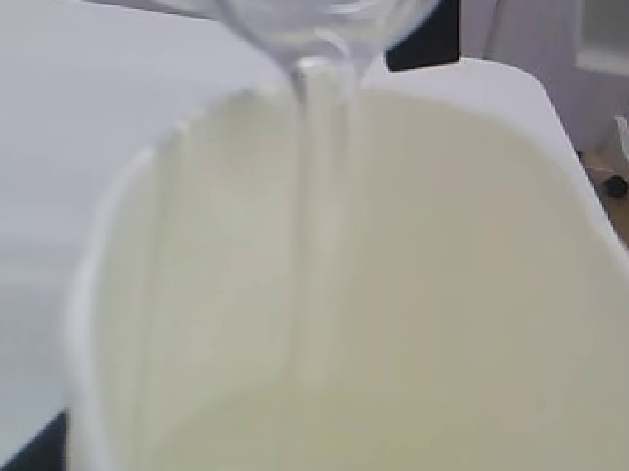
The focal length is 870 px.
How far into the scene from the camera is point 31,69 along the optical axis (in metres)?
0.396

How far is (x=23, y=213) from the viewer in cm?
30.2

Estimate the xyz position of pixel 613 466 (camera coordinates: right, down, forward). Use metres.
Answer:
(0.031, 0.024, 0.091)

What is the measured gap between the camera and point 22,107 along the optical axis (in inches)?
14.37

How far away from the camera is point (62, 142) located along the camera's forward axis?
0.347 metres

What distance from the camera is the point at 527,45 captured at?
1532mm

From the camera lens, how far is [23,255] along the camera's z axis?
28.3cm

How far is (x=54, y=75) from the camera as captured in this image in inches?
15.50

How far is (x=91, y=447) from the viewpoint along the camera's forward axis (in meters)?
0.098

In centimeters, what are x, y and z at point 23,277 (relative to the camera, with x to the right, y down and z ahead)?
(-9.2, 1.3, 27.5)

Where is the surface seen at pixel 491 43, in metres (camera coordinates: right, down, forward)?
(0.300, -0.326, 1.477)

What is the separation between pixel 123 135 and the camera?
1.172 ft

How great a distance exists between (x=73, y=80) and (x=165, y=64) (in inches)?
1.90
